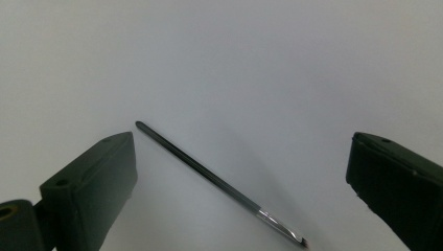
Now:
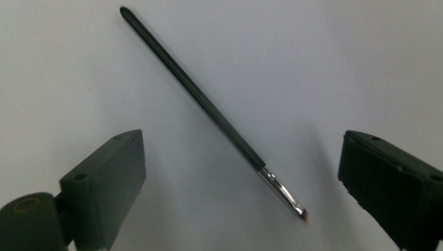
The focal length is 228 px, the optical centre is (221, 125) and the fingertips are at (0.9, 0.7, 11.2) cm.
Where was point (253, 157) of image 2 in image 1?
[249, 203]
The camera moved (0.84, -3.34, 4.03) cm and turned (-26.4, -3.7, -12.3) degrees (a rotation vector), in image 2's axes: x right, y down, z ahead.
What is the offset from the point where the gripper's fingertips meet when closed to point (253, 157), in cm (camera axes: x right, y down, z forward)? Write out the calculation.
In image 1: (249, 203)
Lens distortion: small
With the camera's turn undone = (249, 203) rotated by (26.4, 3.7, 12.3) degrees = (257, 101)
Shift in y = 101 - 157 = -56 px
Pixels from centre = 101 - 125 = -24 px
Depth = (focal length · move down - pixels from centre · move ahead) / shift = (228 · (-3.34) - (-24) · 4.03) / (-56) = (-761.52 - (-96.72)) / (-56) = -664.8 / (-56) = 11.9 cm
Right of the camera = (x - centre x) · depth / focal length = (253 - 221) · 11.9 / 228 = 1.7 cm
Down from the camera = (y - centre y) · depth / focal length = (157 - 125) · 11.9 / 228 = 1.7 cm
Offset = (right, down, depth) - fingertips = (1.7, 1.7, 11.9) - (0.9, 0.7, 11.2) = (0.8, 1.0, 0.7) cm
Would closing now pinch that exact spot? maybe
